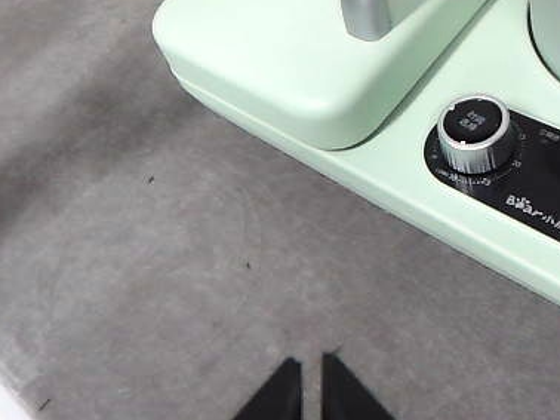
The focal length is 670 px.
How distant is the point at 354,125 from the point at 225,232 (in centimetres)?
12.5

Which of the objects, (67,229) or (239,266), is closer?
(239,266)

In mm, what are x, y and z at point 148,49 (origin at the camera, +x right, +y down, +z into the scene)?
(-105, -129, 545)

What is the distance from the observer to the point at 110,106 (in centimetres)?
52.5

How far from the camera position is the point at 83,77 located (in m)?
0.554

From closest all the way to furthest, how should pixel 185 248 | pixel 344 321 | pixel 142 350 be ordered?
1. pixel 344 321
2. pixel 142 350
3. pixel 185 248

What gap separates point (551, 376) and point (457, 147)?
0.116m

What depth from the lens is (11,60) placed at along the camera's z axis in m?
0.603

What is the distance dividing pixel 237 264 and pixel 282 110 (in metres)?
0.106

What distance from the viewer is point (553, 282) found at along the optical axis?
0.277 m

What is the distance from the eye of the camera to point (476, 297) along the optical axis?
13.41 inches

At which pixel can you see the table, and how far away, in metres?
(119,236), 0.450 metres

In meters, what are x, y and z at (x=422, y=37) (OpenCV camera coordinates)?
(0.073, -0.087, 0.338)

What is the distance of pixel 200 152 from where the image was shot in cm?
46.5

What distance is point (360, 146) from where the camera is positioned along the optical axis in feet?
1.135

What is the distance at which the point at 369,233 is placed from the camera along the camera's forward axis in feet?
1.258

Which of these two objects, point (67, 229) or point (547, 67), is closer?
point (547, 67)

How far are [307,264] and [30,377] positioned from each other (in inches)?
7.23
